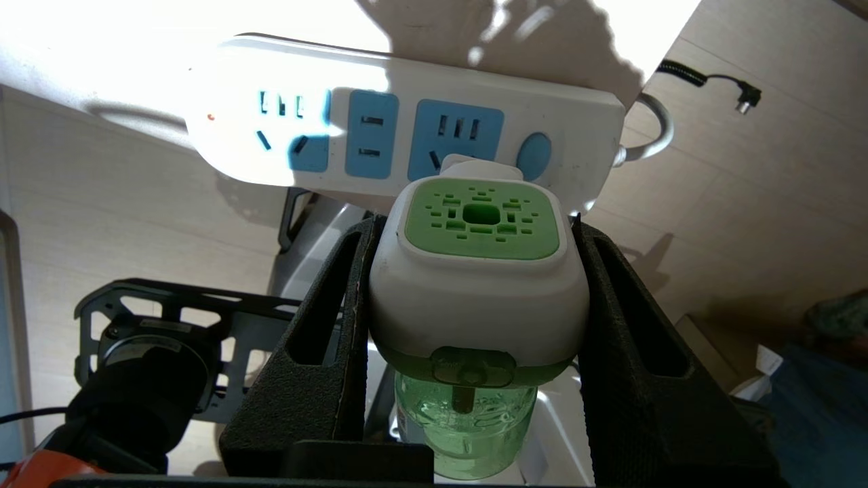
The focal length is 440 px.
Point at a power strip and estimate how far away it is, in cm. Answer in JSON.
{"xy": [317, 117], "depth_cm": 19.3}
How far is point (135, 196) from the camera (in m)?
1.004
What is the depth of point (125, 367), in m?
0.355
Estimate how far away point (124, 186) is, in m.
0.988
